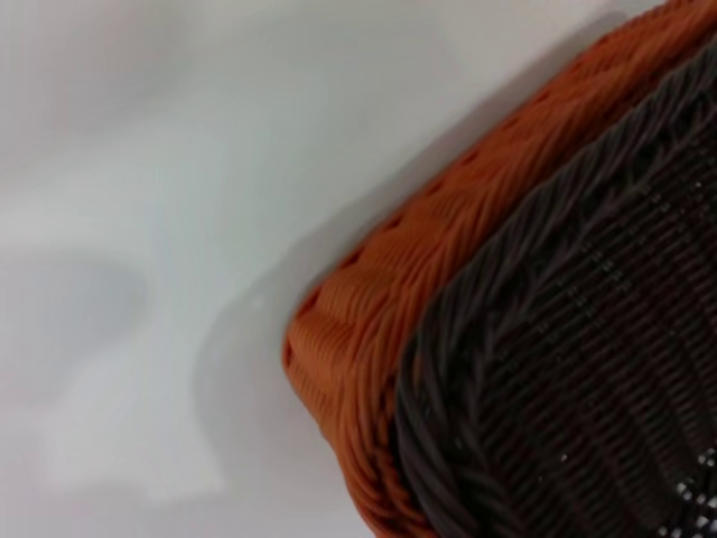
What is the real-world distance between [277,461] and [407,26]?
0.18 meters

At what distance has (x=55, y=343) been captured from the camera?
219 millimetres

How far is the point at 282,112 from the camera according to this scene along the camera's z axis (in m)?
0.24

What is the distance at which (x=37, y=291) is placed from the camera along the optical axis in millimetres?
213

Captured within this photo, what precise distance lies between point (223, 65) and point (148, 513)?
162 mm

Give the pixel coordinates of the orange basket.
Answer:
(370, 337)

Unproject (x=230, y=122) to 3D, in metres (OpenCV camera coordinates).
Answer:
(-0.046, -0.051, 0.233)

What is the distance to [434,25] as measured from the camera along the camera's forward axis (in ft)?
0.88

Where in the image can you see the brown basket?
(583,371)

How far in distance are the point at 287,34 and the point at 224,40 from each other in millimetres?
23

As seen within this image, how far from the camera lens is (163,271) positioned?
0.23 meters

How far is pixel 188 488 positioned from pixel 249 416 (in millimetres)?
34

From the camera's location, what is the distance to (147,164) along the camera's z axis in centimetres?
22.2

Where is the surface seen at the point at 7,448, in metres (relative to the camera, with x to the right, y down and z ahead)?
(-0.114, 0.057, 0.218)

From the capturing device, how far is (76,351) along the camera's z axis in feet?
0.73

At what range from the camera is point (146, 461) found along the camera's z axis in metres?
0.25
